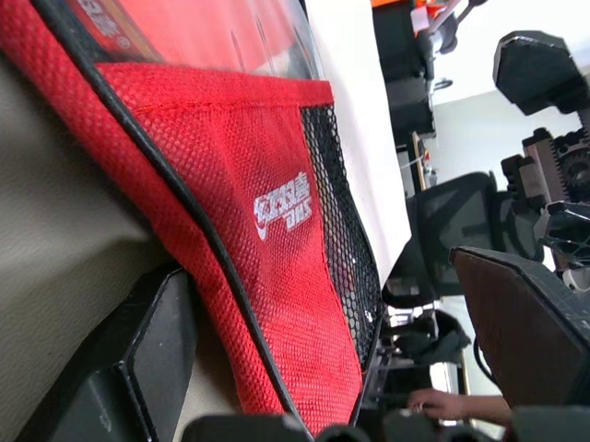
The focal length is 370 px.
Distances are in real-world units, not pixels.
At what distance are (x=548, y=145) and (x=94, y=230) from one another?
0.216 meters

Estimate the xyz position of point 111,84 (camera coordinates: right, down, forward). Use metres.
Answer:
(-0.036, -0.027, 0.067)

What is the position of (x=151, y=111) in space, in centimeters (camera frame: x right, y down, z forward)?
(-3.0, -2.4, 7.4)

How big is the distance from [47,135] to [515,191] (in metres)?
0.219

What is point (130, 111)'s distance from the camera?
0.224ft

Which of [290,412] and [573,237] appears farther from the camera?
[573,237]

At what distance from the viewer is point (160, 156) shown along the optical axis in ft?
0.236

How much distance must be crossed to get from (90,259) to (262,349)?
0.148 ft

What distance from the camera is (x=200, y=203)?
81 mm

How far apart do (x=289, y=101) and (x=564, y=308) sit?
11.8 centimetres

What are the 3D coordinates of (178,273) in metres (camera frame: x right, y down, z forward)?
(-0.027, 0.011, 0.081)

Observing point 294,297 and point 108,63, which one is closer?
point 108,63

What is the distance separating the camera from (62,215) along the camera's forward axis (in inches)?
2.91

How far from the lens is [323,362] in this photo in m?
0.131

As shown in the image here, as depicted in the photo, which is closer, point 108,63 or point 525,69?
point 108,63

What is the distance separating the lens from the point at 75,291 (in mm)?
77

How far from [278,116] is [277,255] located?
0.175 ft

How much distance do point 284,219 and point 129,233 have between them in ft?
0.178

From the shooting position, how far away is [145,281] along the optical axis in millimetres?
77

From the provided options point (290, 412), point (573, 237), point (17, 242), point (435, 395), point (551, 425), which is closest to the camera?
point (551, 425)

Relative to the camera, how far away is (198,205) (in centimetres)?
7.8

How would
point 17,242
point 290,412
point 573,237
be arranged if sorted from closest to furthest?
1. point 17,242
2. point 290,412
3. point 573,237

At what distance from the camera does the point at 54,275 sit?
0.241 ft
